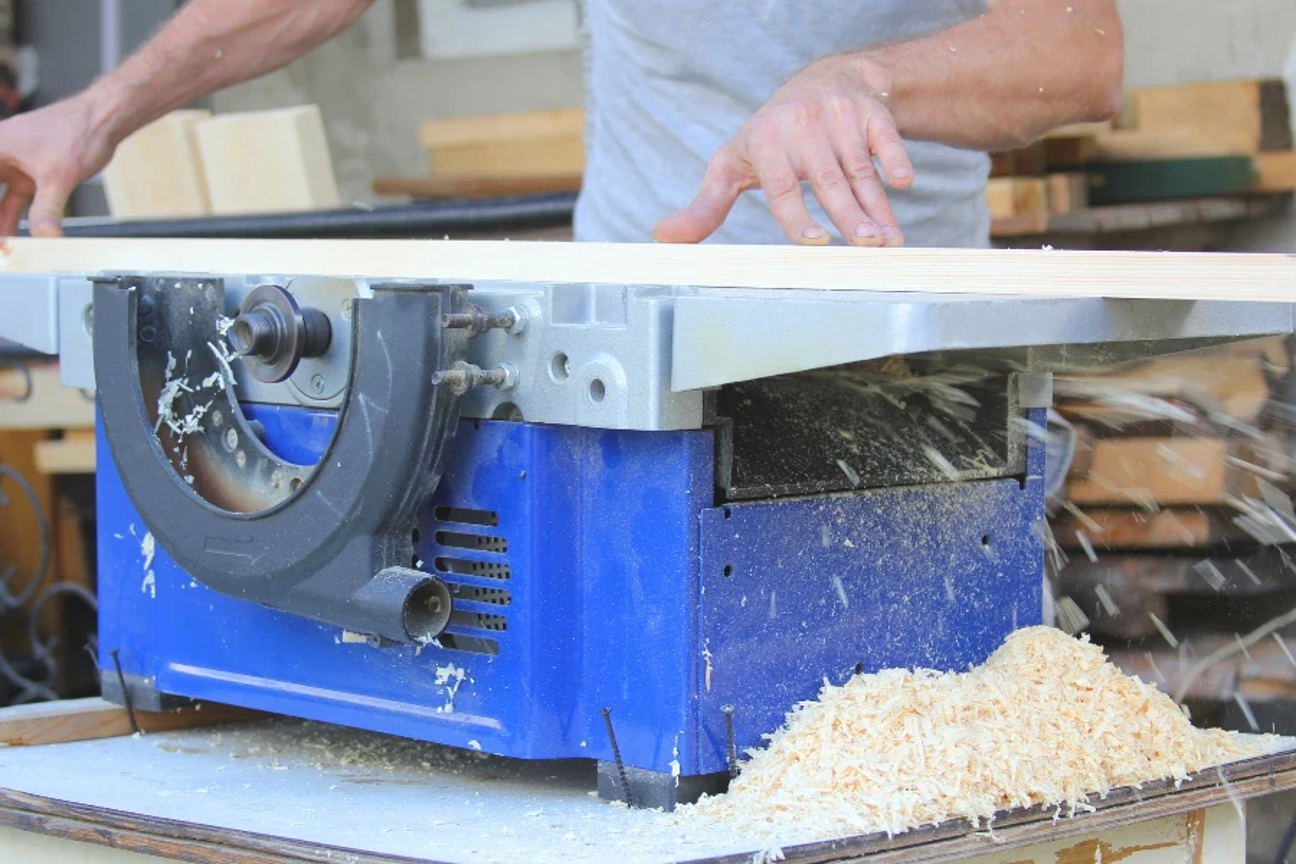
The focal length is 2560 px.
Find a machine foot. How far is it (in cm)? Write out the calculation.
Position in the image: (657, 786)
Opposite edges: (599, 784), (725, 789)
Size in pixels = √((725 − 599)² + (789 − 784)²) = 126 px
Physical size ≈ 6.9 cm
Depth = focal length × physical size / size in pixels = 2560 × 6.9 / 126 = 140.2 cm
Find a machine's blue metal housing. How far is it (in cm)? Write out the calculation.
Position in the image: (602, 595)
Opposite edges: (105, 624), (1041, 566)
Size in pixels = √((1041 − 105)² + (624 − 566)²) = 938 px
Physical size ≈ 52.8 cm
Depth = focal length × physical size / size in pixels = 2560 × 52.8 / 938 = 144.1 cm
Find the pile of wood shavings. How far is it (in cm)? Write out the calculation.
Position in the image: (965, 743)
Opposite edges: (680, 808), (1272, 739)
Size in pixels = √((1272 − 680)² + (808 − 739)²) = 596 px
Physical size ≈ 32.6 cm
Depth = focal length × physical size / size in pixels = 2560 × 32.6 / 596 = 140.0 cm
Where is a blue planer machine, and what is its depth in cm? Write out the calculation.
Position in the image: (566, 496)
Opposite edges: (100, 513), (1283, 331)
Size in pixels = √((1283 − 100)² + (513 − 331)²) = 1197 px
Physical size ≈ 67.5 cm
Depth = focal length × physical size / size in pixels = 2560 × 67.5 / 1197 = 144.4 cm
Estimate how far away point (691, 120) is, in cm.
203.3
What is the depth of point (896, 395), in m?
1.507
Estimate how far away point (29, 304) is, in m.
1.659
